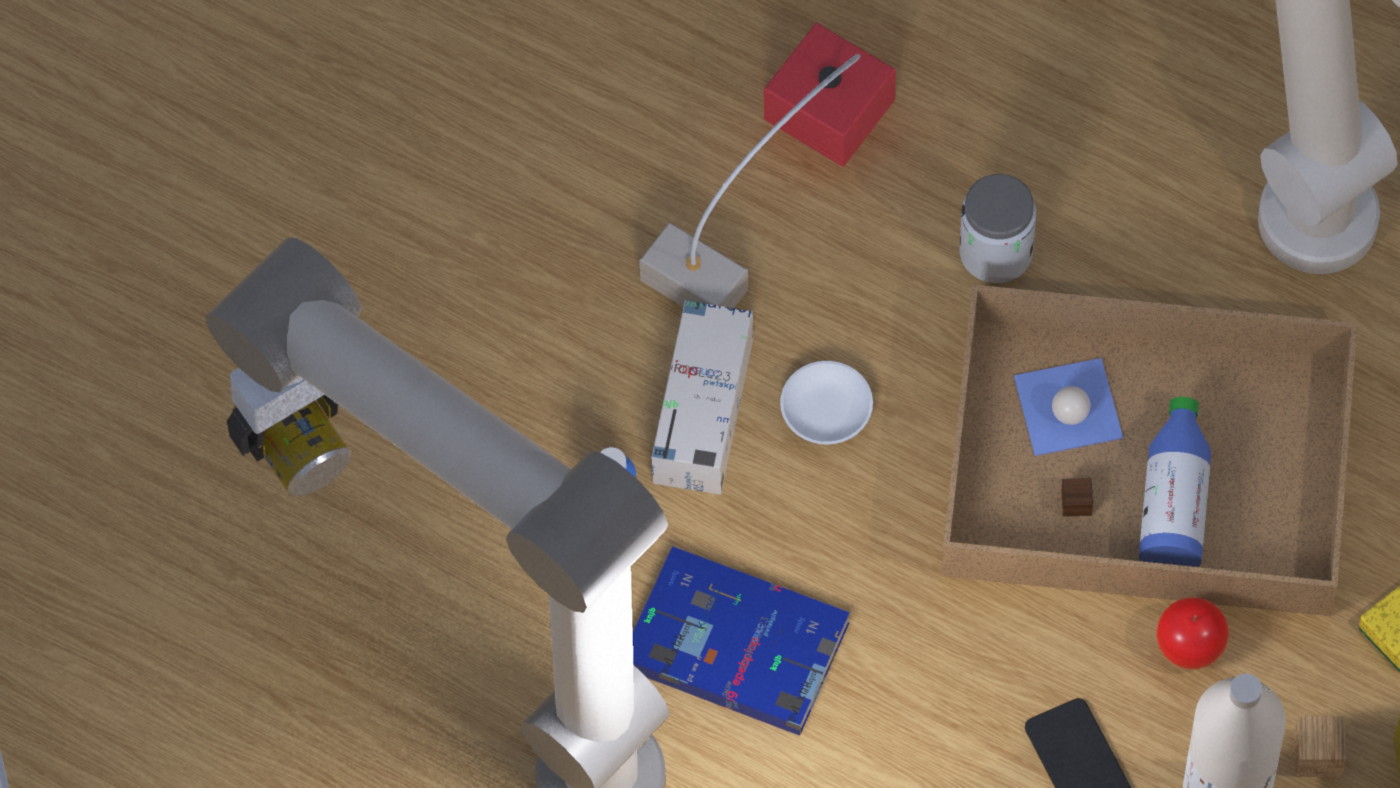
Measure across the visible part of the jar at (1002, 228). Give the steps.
Real span ~ 7.6 cm
Edge pixels: (961, 226), (1034, 230)
Apparent span = sqrt((1034 - 961)**2 + (230 - 226)**2) = 73 px
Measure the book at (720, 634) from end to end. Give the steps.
Real span ~ 19.9 cm
Edge pixels: (645, 606), (826, 674)
Apparent span = sqrt((826 - 645)**2 + (674 - 606)**2) = 193 px
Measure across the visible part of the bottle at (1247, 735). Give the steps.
Real span ~ 8.5 cm
Edge pixels: (1193, 727), (1281, 741)
Apparent span = sqrt((1281 - 1193)**2 + (741 - 727)**2) = 89 px
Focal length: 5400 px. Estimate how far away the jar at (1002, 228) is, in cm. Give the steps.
Depth = focal length * real span / apparent span = 5400 * 7.6 / 73 = 562.2 cm
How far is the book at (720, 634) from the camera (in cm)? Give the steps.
Depth = focal length * real span / apparent span = 5400 * 19.9 / 193 = 556.8 cm
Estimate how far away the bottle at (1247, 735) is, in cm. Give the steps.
Depth = focal length * real span / apparent span = 5400 * 8.5 / 89 = 515.7 cm
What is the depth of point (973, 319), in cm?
559.6
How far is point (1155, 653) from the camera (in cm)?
551.2
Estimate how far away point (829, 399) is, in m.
5.639
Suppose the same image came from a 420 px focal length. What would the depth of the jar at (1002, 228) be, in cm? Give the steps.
Depth = focal length * real span / apparent span = 420 * 7.6 / 73 = 43.7 cm
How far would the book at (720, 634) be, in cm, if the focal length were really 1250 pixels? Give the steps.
Depth = focal length * real span / apparent span = 1250 * 19.9 / 193 = 128.9 cm
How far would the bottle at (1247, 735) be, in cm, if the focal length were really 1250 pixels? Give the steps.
Depth = focal length * real span / apparent span = 1250 * 8.5 / 89 = 119.4 cm
